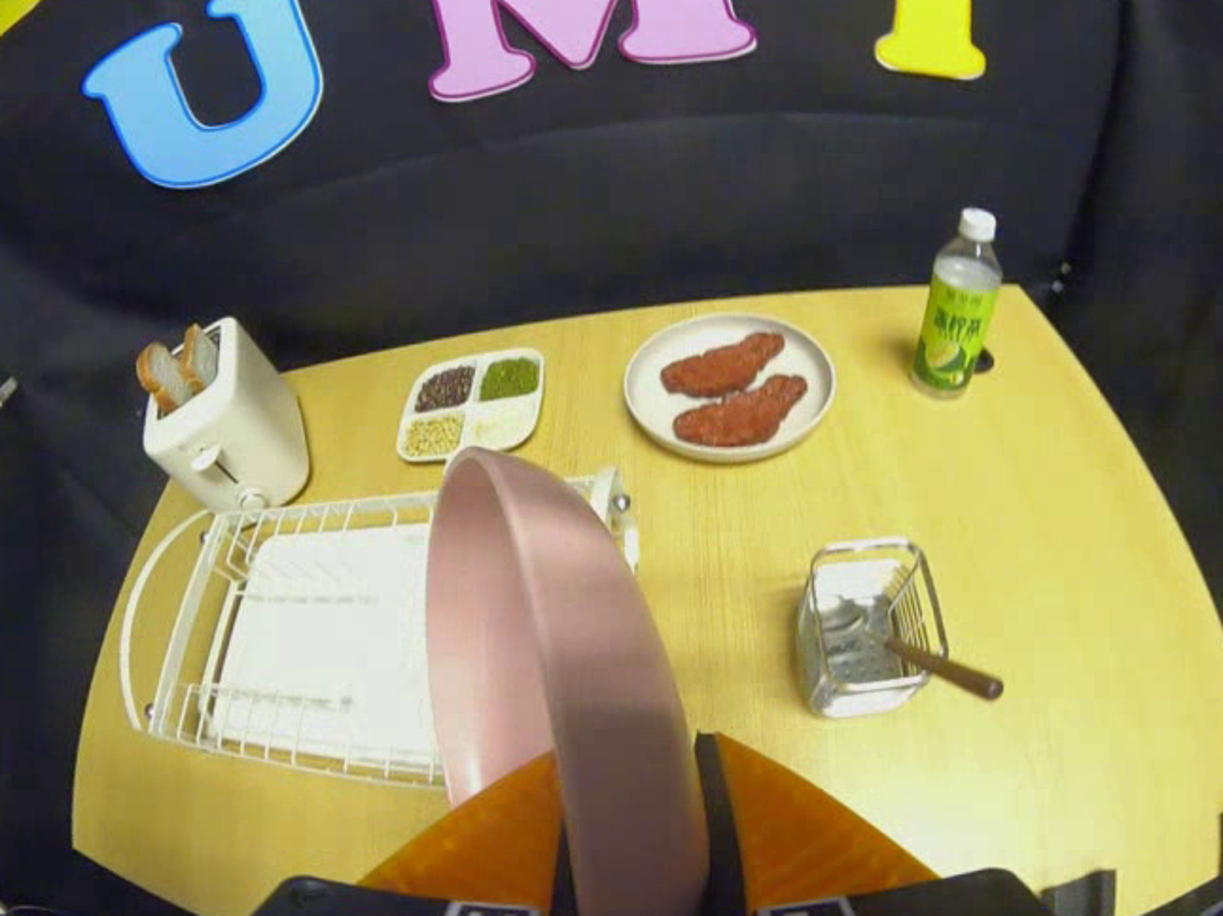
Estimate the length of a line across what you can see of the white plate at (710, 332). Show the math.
Real size ≈ 20.4 cm
Opposite edges: (623, 387), (833, 387)
Size in pixels = 833 − 623 = 210 px
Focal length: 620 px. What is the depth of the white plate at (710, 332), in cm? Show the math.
Distance from the camera = focal length × real size / size in pixels = 620 × 20.4 / 210 = 60.2 cm
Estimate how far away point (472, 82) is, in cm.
49.7
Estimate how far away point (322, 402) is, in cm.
69.2
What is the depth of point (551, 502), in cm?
12.4
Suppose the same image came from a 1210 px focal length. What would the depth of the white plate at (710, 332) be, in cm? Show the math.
Distance from the camera = focal length × real size / size in pixels = 1210 × 20.4 / 210 = 117.5 cm
